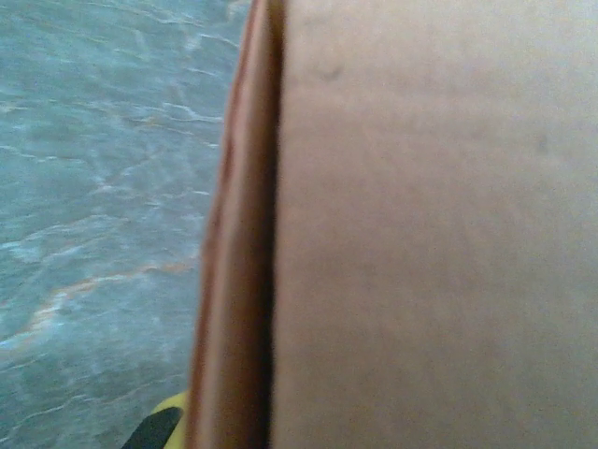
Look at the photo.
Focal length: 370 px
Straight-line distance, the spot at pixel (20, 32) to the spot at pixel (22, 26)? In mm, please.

4

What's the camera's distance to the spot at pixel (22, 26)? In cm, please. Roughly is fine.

19

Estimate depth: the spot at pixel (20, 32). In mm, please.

184

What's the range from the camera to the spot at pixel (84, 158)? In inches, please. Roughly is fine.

7

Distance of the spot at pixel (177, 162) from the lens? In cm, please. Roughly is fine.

22

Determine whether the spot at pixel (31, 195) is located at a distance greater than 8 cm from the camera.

Yep.

